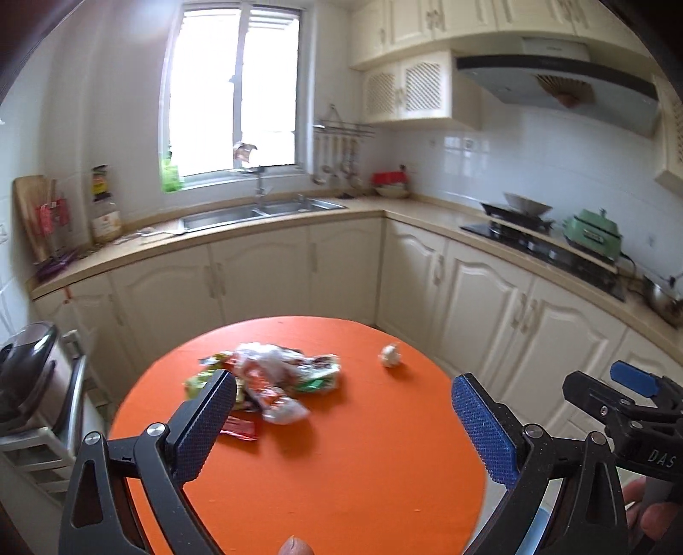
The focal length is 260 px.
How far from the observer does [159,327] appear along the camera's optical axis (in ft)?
3.536

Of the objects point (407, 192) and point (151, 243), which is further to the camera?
point (407, 192)

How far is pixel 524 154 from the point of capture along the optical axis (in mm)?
1100

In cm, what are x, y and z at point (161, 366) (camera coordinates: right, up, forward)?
(-35.3, -13.2, 42.8)

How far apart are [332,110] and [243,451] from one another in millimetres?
2034

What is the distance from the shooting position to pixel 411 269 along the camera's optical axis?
1429mm

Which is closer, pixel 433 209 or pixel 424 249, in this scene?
pixel 424 249

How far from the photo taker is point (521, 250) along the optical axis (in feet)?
3.028

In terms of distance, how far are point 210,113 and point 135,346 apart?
145.1 cm

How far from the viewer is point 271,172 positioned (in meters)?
1.652

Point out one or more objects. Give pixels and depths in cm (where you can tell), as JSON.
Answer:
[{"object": "green pot", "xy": [593, 235]}, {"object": "stove", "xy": [533, 243], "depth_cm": 93.3}, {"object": "round orange table", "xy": [341, 469], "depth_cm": 28.4}, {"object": "steel sink", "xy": [255, 213], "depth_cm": 136.3}]

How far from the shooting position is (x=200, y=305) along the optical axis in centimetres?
117.0

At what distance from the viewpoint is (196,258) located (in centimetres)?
107.5

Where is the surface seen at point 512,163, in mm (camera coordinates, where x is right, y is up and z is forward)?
(970, 767, 1185)

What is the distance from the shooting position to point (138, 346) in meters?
1.033

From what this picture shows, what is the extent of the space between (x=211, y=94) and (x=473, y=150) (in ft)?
5.636

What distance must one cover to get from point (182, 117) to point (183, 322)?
127.2 cm

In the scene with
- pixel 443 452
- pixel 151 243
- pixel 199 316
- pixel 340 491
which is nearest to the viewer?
pixel 340 491
